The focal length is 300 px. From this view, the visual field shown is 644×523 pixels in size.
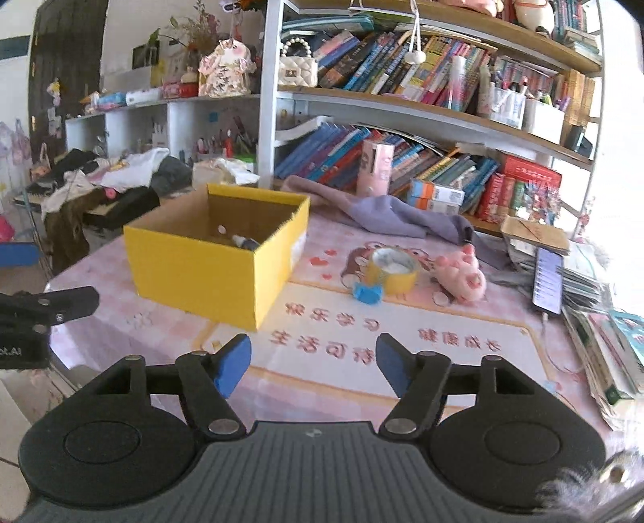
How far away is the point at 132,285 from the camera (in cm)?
44.4

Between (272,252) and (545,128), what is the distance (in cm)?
73.6

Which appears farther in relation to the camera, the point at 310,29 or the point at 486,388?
the point at 310,29

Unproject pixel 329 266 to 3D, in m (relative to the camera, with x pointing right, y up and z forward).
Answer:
(0.034, 0.003, 0.549)

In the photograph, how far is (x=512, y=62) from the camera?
535 millimetres

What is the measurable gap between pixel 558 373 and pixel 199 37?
4.311ft

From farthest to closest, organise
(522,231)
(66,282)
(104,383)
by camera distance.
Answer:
(522,231), (66,282), (104,383)

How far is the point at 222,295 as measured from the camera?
36.8 cm

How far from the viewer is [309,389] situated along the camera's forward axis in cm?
31.4

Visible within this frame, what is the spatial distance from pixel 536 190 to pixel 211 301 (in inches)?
33.11

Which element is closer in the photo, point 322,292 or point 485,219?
point 322,292

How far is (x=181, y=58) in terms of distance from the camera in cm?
90.2

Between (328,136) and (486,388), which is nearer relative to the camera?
(486,388)

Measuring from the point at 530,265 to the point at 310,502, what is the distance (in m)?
0.690

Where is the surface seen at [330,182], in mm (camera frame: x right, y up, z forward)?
(58, 252, 858)

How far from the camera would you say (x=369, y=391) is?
31.6 centimetres

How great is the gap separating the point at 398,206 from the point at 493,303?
0.330m

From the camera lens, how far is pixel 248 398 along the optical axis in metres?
0.307

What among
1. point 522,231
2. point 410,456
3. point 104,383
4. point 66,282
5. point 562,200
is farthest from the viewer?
point 562,200

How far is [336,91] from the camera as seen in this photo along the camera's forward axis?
67.6cm

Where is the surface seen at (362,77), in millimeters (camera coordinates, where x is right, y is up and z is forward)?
(141, 519, 693)

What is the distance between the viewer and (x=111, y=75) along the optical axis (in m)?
1.072

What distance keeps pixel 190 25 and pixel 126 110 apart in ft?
1.694
